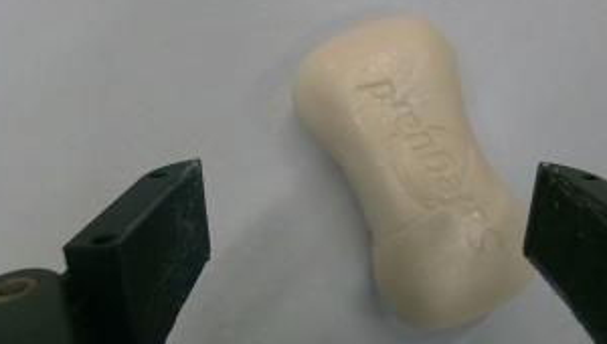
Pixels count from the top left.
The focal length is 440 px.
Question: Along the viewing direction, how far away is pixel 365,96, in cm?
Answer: It's roughly 12.5 cm from the lens.

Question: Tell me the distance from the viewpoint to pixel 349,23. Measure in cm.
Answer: That's 16.0 cm.

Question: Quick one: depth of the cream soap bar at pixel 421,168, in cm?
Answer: Its depth is about 12.1 cm.

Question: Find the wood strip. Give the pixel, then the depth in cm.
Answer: I can't see the wood strip here.

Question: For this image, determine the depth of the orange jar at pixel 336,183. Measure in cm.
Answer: There isn't an orange jar in this view.

